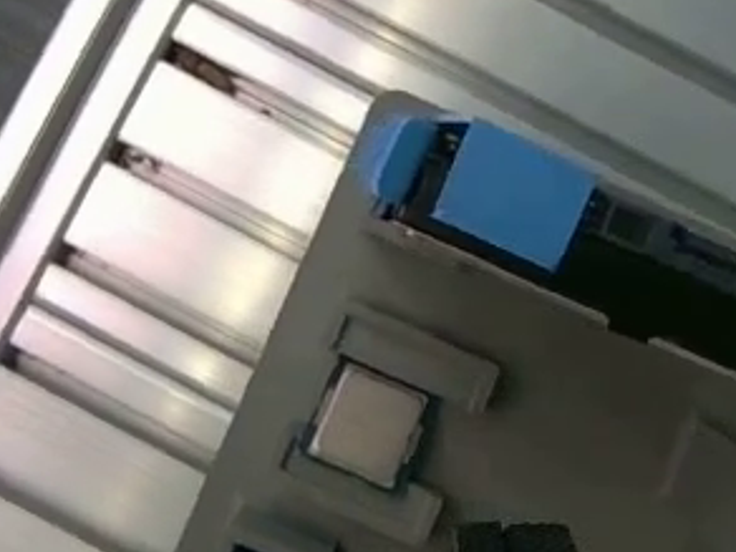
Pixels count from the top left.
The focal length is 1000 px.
[INFO] lens-to-surface at 593,462 distance: 34 centimetres.
[INFO] camera range to the surface at 500,107: 35 centimetres.
[INFO] the surface at 339,298 depth estimate: 34 centimetres.
[INFO] camera-to-surface at 172,288 distance: 36 centimetres.
[INFO] range offset the surface at 449,51 behind the surface at 669,341: 15 centimetres.
[INFO] the surface at 404,41 to the surface at 339,298 dist: 9 centimetres.
[INFO] lens-to-surface at 404,41 distance: 35 centimetres.
